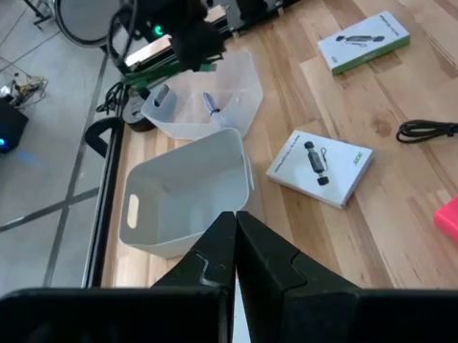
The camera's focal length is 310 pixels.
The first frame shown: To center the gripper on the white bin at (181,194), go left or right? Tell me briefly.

My answer: left.

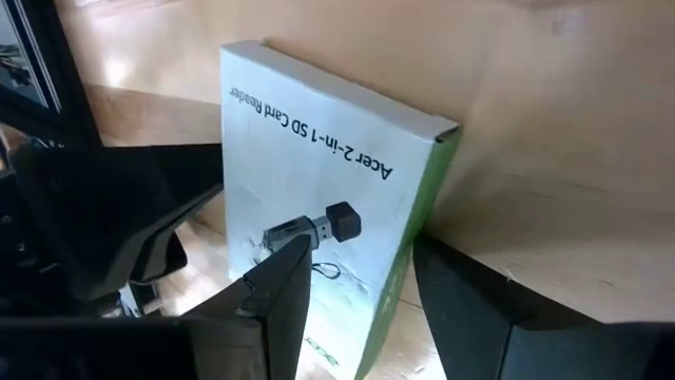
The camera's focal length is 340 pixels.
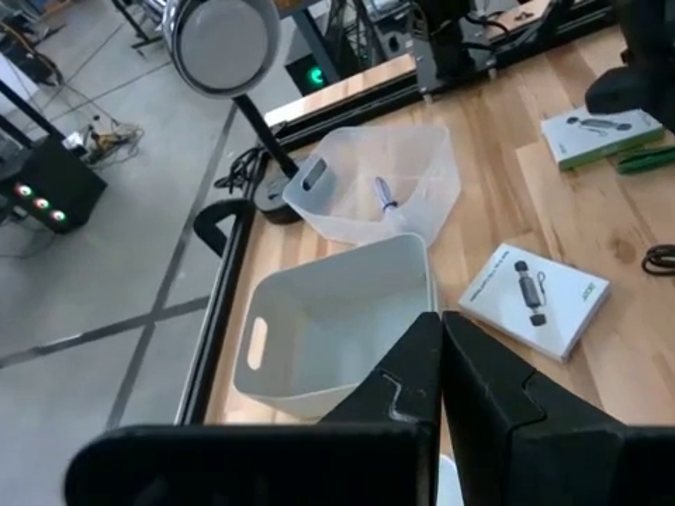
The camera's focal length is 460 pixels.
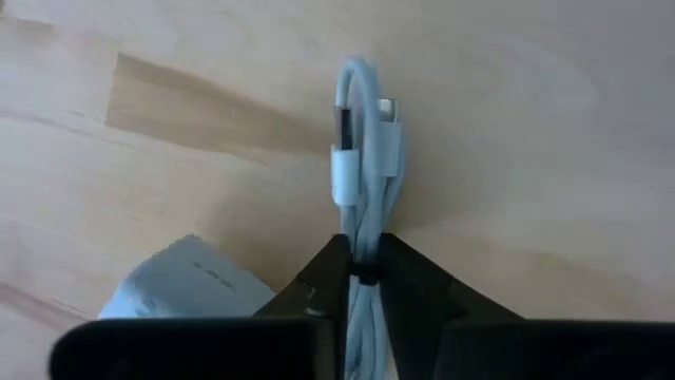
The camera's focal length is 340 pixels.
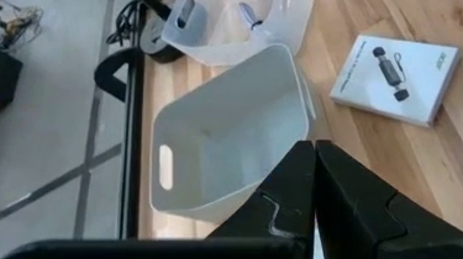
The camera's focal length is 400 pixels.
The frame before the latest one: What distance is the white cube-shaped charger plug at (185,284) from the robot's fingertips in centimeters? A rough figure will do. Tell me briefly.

Estimated at 6 centimetres.

